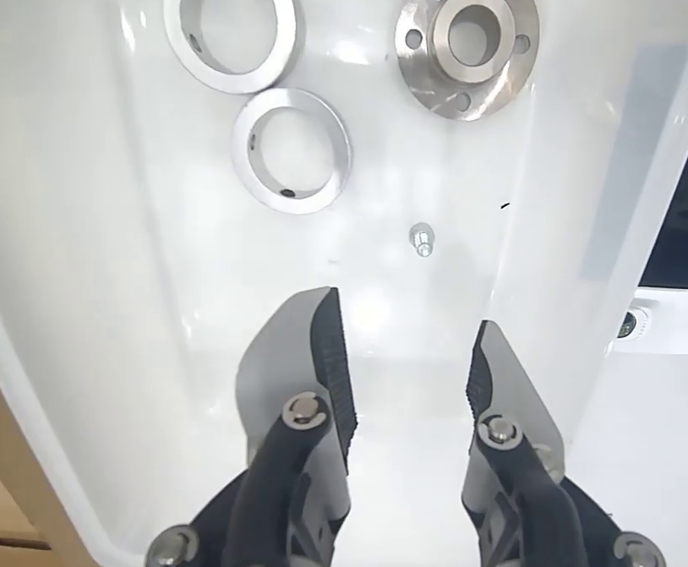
What distance is there between the small steel pin at pixel (x=421, y=238) and the steel flange at pixel (x=427, y=75)?
A) 70 mm
B) 33 mm
C) 147 mm
D) 310 mm
-> A)
does the camera sit more than 300 mm from the surface at (x=574, y=68)
A) Yes
B) No
-> B)
Is the small steel pin at pixel (x=421, y=238) more remote from the camera than the steel flange at pixel (x=427, y=75)?
A) Yes
B) No
-> A)
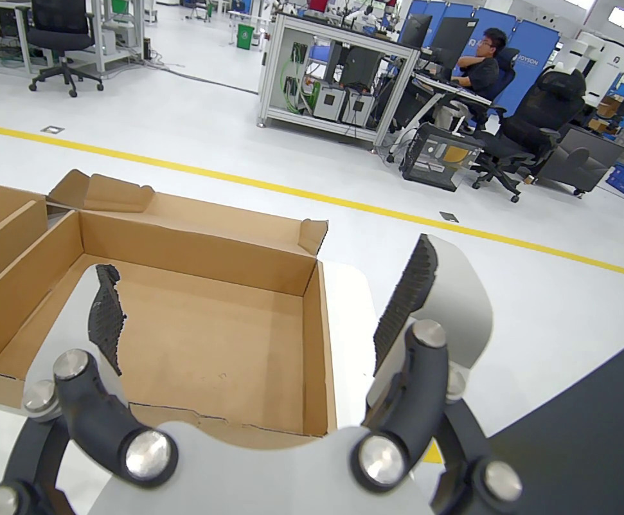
What distance is there between the workbench at pixel (x=294, y=56) and the surface at (x=76, y=69)?
A) 1089 mm
B) 613 mm
C) 1936 mm
-> C)
does the camera sit more than 1000 mm from the workbench at pixel (x=294, y=56)
A) No
B) Yes
-> B)
Is the surface at (x=234, y=358) more remote from the camera than the surface at (x=27, y=61)?
A) No
B) Yes
-> A)
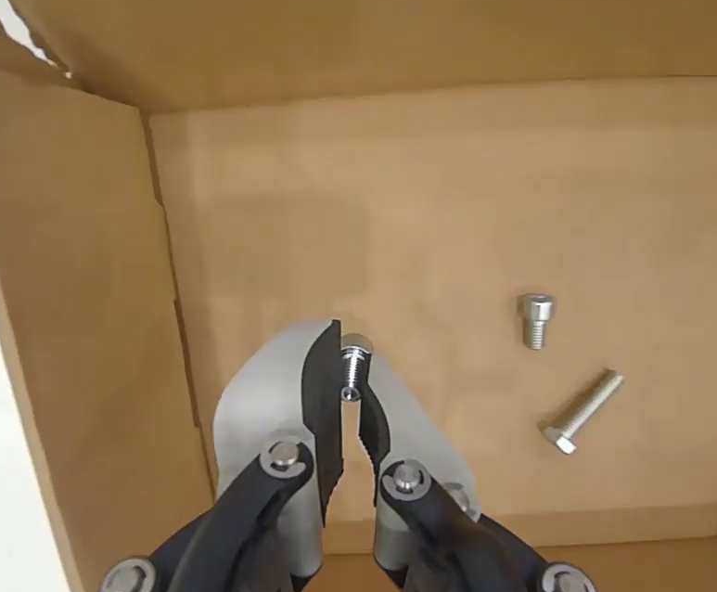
What distance is there between the small silver bolt at pixel (x=352, y=371) and the surface at (x=160, y=535)?
A) 55 mm
B) 463 mm
C) 112 mm
D) 228 mm
-> C)
does the camera sit more than 170 mm from the small silver bolt at pixel (x=352, y=371)
A) No
B) Yes
-> A)
Is the surface at (x=160, y=535) more remote from the camera than the surface at (x=324, y=349)?
A) No
B) Yes
-> B)
